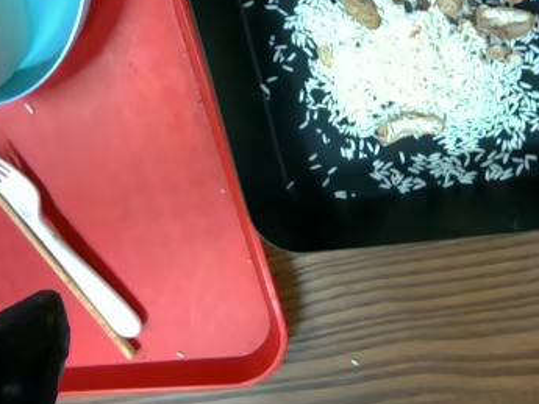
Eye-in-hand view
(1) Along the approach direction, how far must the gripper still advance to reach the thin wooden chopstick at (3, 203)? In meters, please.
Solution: The thin wooden chopstick at (3, 203): 0.210 meters.
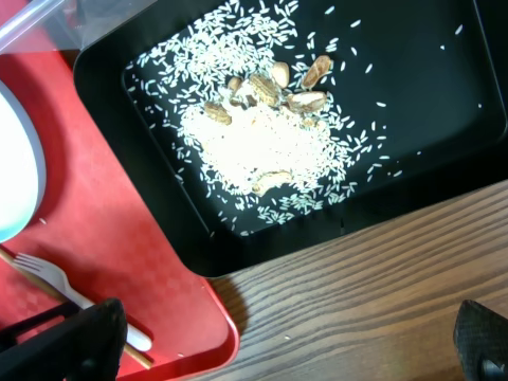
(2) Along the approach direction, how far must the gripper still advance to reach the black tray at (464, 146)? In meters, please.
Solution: The black tray at (464, 146): 0.166 meters.
